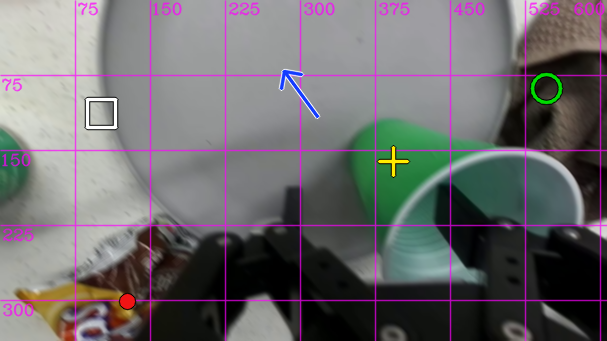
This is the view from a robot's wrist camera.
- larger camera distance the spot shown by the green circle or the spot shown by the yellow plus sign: The spot shown by the green circle
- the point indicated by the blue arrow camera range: 22.8 centimeters
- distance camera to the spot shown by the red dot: 23.7 centimeters
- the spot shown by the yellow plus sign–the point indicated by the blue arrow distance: 10.2 centimeters
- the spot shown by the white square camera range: 22.8 centimeters
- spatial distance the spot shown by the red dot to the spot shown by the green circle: 32.3 centimeters
